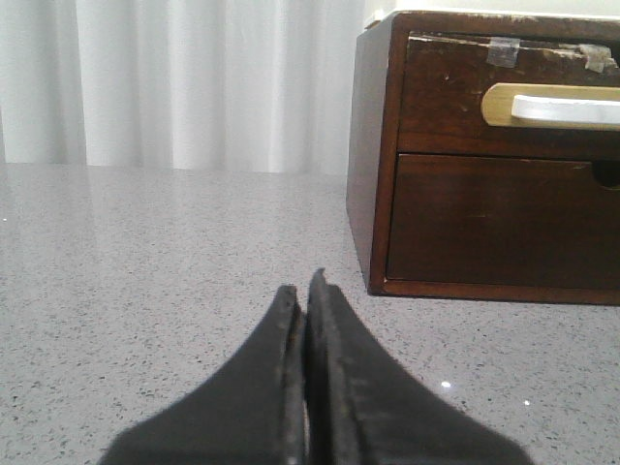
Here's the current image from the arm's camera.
distance camera the cabinet at (373, 156)
I need it in cm. 37.4
For this image, determine the depth of the pale handle at (552, 108). I need it in cm. 30.1
Find the distance between the spot at pixel (481, 93) and the camera. I need it in cm. 33.0
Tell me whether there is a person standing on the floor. No, nobody is there.
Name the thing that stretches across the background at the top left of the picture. It is a white curtain hanging in folds.
what is distance of the spot at pixel (27, 39) to the camera
I need it in cm. 72.6
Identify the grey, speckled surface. The floor.
